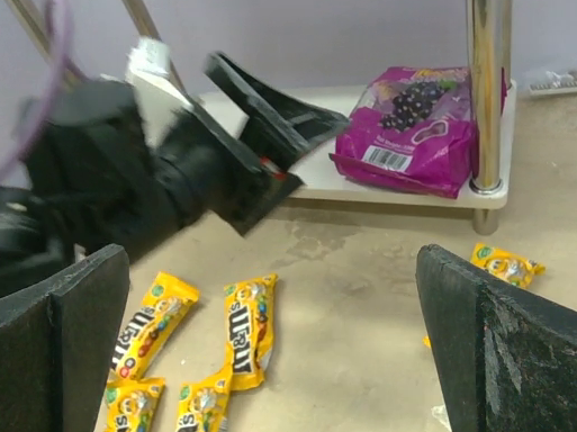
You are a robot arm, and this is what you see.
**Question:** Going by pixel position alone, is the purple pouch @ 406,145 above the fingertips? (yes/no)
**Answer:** Yes.

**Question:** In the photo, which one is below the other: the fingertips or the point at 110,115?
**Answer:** In the photo, the fingertips are below the point at 110,115.

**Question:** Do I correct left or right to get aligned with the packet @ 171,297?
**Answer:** Left, judging by the image.

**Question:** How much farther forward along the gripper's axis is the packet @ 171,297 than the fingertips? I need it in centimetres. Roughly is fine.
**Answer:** Around 18 cm to go.

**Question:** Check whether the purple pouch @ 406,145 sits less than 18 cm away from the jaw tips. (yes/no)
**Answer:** No.

